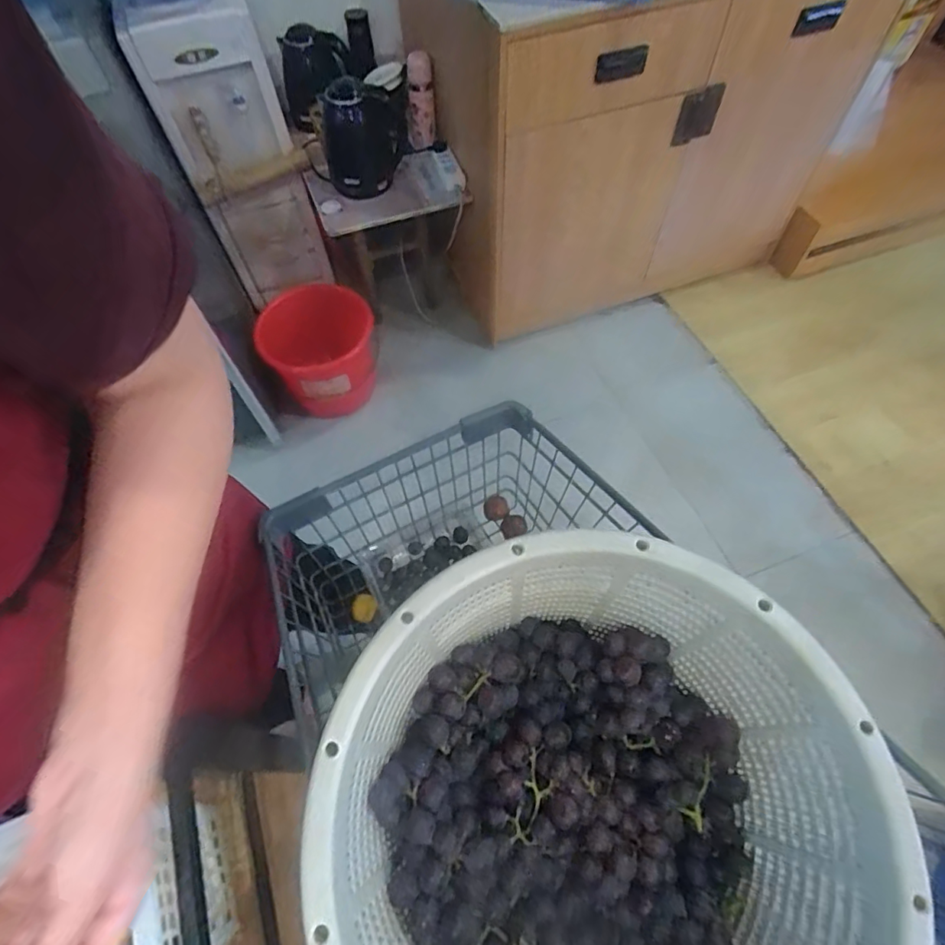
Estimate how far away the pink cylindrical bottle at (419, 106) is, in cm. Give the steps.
Endpoints: (417, 49), (423, 149)
Physical span ≈ 25.7 cm
Apparent span = √((423 - 417)² + (149 - 49)²) = 100 px
Focal length ≈ 530 px
Distance = focal length · physical span / apparent span = 530 · 25.7 / 100 = 136.2 cm
